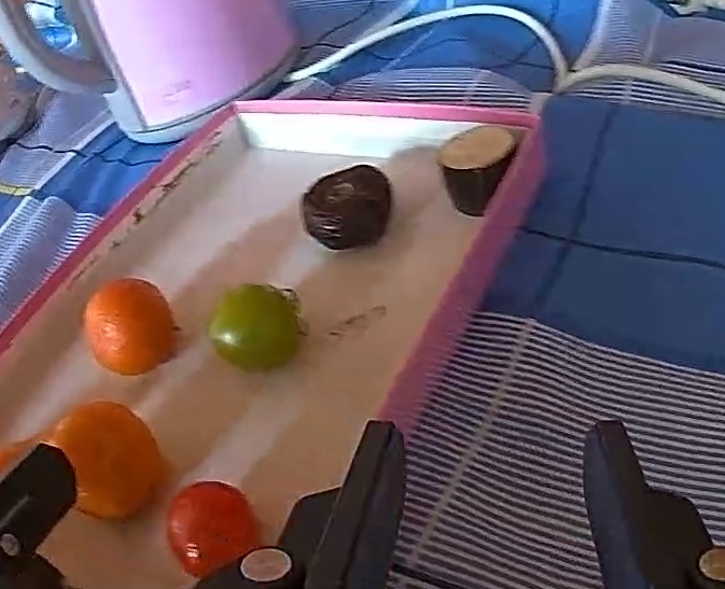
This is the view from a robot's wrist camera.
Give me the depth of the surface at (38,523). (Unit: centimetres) 14.2 centimetres
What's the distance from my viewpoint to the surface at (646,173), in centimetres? 27.6 centimetres
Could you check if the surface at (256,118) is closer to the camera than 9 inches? no
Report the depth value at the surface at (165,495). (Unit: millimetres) 222 millimetres
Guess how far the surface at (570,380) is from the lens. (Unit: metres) 0.220 metres
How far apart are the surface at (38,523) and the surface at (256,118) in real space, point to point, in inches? 10.8 inches
